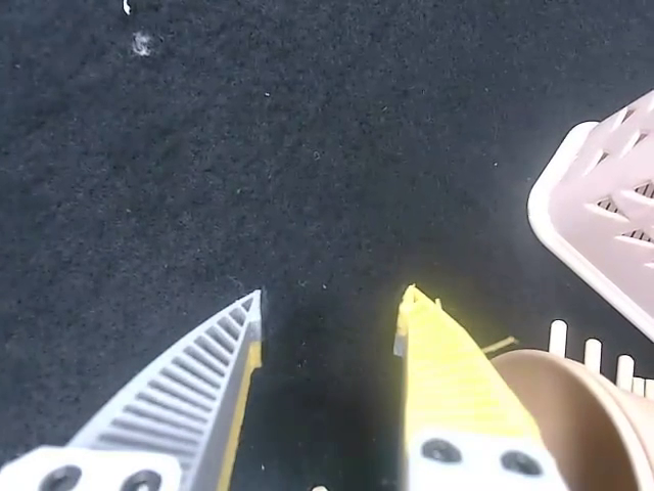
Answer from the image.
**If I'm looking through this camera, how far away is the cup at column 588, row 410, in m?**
0.114

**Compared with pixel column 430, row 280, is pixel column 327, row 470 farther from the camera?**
no

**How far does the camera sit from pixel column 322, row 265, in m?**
0.165

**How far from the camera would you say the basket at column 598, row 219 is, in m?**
0.167

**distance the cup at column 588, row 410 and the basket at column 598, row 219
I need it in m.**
0.079

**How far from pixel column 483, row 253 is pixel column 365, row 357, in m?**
0.064

